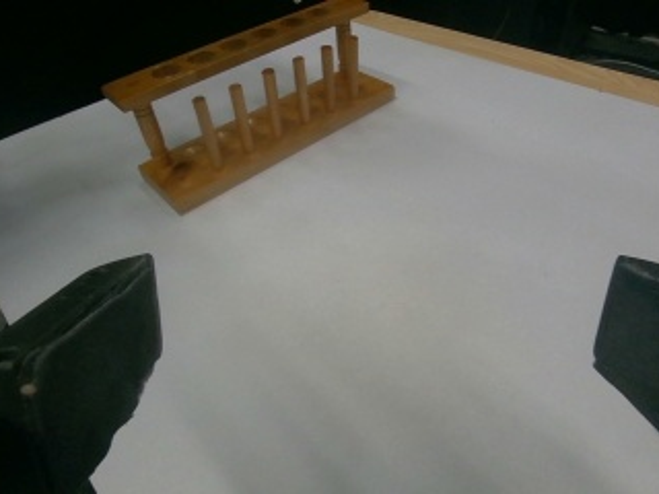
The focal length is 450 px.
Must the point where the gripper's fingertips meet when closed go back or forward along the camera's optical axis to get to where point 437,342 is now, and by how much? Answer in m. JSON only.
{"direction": "forward", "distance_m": 0.135}

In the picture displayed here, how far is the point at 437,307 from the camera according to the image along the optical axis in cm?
26.4

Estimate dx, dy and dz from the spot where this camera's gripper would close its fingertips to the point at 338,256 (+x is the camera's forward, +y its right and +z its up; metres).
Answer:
(0.187, -0.003, 0.002)

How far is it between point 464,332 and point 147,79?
0.28 metres

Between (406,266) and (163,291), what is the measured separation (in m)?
0.16

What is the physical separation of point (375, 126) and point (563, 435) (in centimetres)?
29.2

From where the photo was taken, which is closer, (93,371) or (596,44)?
(93,371)

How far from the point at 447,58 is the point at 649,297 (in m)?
0.48

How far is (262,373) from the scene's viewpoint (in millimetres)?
242

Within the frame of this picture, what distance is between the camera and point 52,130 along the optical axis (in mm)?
457

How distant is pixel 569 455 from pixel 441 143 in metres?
0.26

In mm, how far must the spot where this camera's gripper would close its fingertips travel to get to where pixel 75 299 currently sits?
65

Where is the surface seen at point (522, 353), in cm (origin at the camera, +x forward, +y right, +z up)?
(23.9, 10.4, -5.7)

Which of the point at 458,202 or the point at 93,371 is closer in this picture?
the point at 93,371

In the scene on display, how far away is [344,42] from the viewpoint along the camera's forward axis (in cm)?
40.9

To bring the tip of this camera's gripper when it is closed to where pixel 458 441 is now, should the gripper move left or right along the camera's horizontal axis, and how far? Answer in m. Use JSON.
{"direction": "right", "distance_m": 0.051}

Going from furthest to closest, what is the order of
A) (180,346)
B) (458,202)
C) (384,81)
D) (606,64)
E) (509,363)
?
1. (606,64)
2. (384,81)
3. (458,202)
4. (180,346)
5. (509,363)

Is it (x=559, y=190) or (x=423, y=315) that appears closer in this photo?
(x=423, y=315)

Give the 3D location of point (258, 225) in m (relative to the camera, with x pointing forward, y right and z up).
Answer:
(0.328, -0.052, 0.016)

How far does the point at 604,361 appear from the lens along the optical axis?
3.35 inches

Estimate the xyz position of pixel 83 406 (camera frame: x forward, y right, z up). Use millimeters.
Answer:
(63, -35, -23)

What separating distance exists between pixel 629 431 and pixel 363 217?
0.647ft

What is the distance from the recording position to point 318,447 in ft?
0.70

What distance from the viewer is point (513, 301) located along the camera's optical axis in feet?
0.86

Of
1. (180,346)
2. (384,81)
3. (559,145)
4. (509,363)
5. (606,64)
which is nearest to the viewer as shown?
(509,363)

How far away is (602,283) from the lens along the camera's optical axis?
0.874ft

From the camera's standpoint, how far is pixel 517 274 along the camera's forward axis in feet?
0.91
